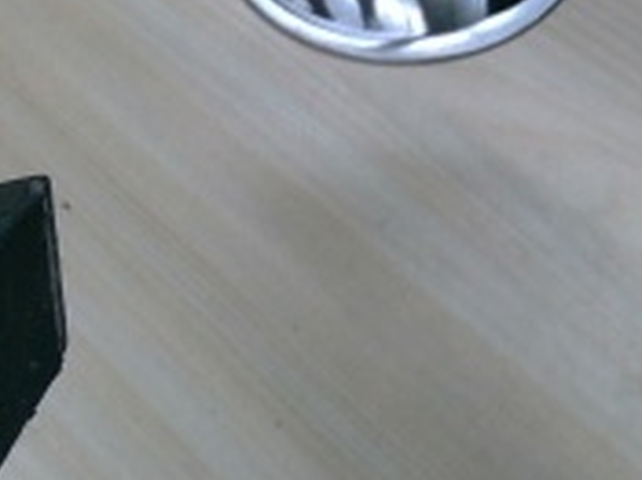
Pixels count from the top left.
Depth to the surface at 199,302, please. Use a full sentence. The surface at 199,302 has a depth from the camera of 24.8 cm.
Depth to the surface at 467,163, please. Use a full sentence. The surface at 467,163 has a depth from the camera of 26.0 cm.
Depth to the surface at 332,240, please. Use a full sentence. The surface at 332,240 has a depth from the camera of 25.3 cm.
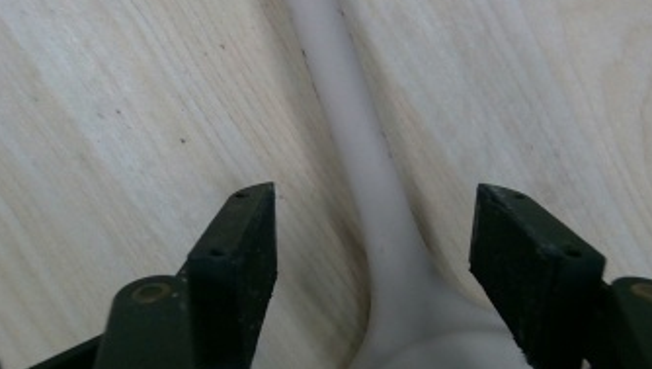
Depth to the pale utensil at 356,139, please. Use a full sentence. The pale utensil at 356,139 has a depth from the camera of 11.7 cm.
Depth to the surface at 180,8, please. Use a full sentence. The surface at 180,8 has a depth from the camera of 11.6 cm.
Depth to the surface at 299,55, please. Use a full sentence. The surface at 299,55 has a depth from the camera of 11.8 cm.
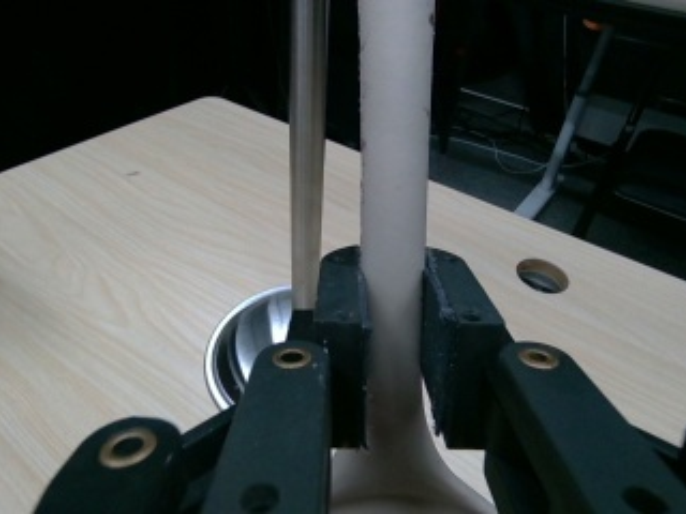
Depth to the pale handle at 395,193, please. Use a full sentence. The pale handle at 395,193 has a depth from the camera of 8.6 cm.
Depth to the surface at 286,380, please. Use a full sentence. The surface at 286,380 has a depth from the camera of 6.6 cm.
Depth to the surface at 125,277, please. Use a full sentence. The surface at 125,277 has a depth from the camera of 41.2 cm.
